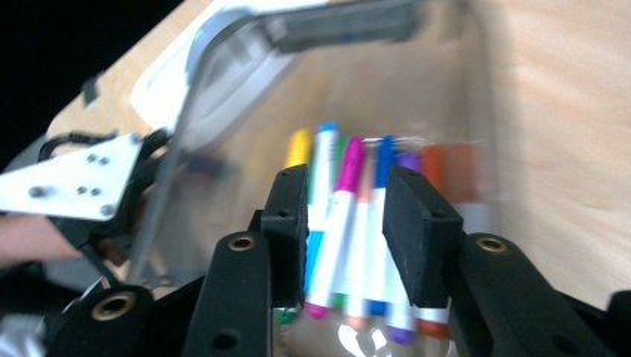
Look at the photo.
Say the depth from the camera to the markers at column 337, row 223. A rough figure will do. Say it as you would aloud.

Twenty-four centimetres

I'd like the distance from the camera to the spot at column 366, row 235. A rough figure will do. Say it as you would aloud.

Twenty-four centimetres

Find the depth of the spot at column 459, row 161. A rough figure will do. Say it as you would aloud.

Twenty-six centimetres

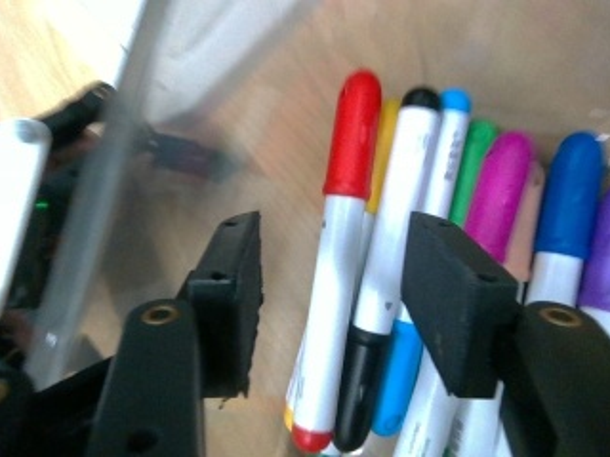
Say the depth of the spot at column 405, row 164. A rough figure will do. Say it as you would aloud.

Fifteen centimetres

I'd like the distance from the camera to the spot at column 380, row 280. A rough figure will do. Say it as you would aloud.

Sixteen centimetres

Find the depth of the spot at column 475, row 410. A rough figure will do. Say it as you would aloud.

Fifteen centimetres

